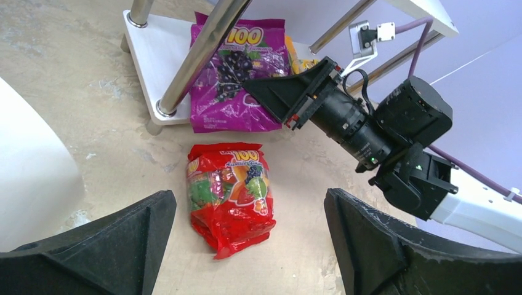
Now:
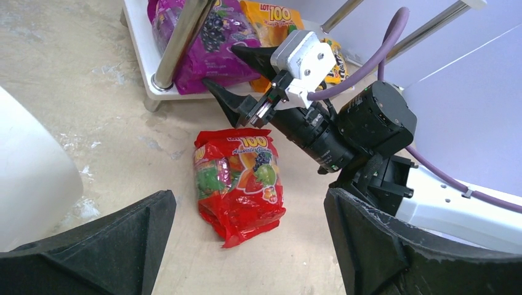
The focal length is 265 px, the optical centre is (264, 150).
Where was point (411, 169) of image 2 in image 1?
moved
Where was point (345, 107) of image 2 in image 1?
moved
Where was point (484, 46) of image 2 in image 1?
[458, 69]
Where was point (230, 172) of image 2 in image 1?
[223, 184]
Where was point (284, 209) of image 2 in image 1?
[274, 221]
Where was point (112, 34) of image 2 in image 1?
[110, 50]
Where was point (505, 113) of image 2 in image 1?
[480, 131]
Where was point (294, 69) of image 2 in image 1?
moved
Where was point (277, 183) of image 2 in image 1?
[267, 196]
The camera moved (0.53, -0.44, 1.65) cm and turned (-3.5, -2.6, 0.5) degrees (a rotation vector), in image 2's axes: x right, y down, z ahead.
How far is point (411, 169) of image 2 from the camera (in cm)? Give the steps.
In image 1: it moved, so can't triangulate
Depth: about 30.9 cm
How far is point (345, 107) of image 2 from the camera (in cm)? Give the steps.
In image 1: it moved, so can't triangulate
Depth: about 28.7 cm
